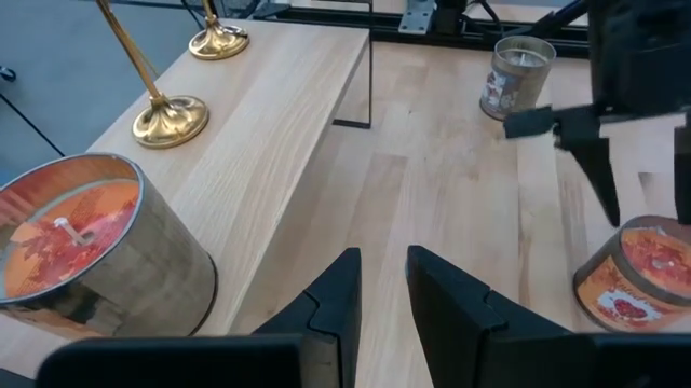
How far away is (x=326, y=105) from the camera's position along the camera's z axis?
0.319 metres

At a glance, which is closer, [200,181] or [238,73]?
[200,181]

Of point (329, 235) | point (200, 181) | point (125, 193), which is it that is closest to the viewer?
point (125, 193)

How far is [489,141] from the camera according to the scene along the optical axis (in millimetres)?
484

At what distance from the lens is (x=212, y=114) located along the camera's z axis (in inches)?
12.53

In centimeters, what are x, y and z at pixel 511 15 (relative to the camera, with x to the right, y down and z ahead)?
(31.7, -35.5, 67.3)

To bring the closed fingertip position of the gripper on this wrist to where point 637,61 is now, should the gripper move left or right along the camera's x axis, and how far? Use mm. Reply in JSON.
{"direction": "right", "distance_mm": 161}

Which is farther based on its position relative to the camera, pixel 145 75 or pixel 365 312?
pixel 365 312

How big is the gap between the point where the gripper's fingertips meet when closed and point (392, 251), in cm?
28.6

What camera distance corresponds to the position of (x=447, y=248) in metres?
0.388

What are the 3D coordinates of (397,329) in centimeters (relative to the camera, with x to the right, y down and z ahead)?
(4.8, 12.8, 33.8)

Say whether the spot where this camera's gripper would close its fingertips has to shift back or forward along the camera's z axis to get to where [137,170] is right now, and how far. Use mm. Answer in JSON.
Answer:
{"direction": "forward", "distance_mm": 49}

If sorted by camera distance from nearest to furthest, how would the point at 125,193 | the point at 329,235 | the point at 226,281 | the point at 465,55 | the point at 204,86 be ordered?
the point at 125,193 < the point at 226,281 < the point at 204,86 < the point at 329,235 < the point at 465,55

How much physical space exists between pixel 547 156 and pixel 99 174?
0.486 metres

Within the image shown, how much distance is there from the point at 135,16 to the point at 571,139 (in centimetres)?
327.3

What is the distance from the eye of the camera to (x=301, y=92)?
0.332 m

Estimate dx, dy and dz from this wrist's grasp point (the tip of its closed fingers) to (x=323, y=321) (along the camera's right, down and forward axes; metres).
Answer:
(-0.015, 0.003, -0.048)

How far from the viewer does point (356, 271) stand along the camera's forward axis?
0.286ft

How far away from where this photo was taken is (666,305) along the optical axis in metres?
0.266

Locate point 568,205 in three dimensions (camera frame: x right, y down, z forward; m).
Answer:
(0.262, 0.009, 0.413)

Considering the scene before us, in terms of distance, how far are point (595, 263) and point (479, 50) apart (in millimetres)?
448

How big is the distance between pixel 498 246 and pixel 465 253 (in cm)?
3.8

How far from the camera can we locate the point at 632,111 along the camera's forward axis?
235 mm

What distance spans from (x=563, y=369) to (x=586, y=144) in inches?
10.59

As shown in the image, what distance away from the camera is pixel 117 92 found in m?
2.054

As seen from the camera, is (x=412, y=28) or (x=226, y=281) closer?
(x=226, y=281)

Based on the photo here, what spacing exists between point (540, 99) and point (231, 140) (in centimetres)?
47.1
